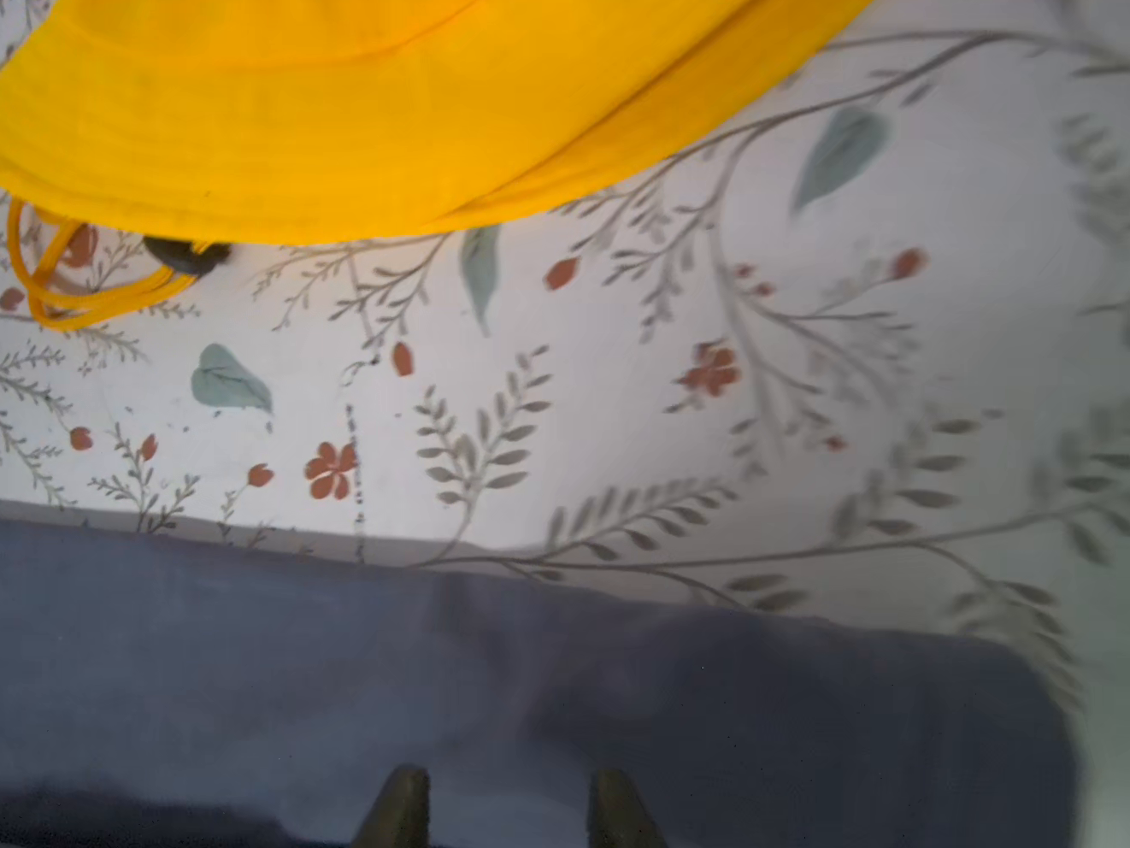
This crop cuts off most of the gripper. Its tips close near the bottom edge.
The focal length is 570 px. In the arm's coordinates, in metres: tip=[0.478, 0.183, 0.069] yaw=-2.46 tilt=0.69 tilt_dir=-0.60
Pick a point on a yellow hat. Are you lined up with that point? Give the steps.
Yellow hat: pixel (361, 90)
Going straight down, the gripper lands at: (548, 748)
Offset right in the image ≈ -0.050 m
Offset up in the image ≈ 0.163 m
Image right, in the arm's axes = (cos(yaw), sin(yaw)) = (cos(-2.46), sin(-2.46)) = (-0.777, -0.630)
Image up, in the arm's axes = (-sin(yaw), cos(yaw)) = (0.630, -0.777)
Move = offset right × image right + offset up × image up = -0.050 × (-0.777, -0.630) + 0.163 × (0.630, -0.777) = (0.142, -0.095) m
New position = tip + move = (0.478, 0.183) + (0.142, -0.095) = (0.620, 0.088) m
Distance to move = √(0.142² + (-0.095)²) = 0.171 m
Lined up (within 0.02 m)? 0.171 ≥ 0.02, so no
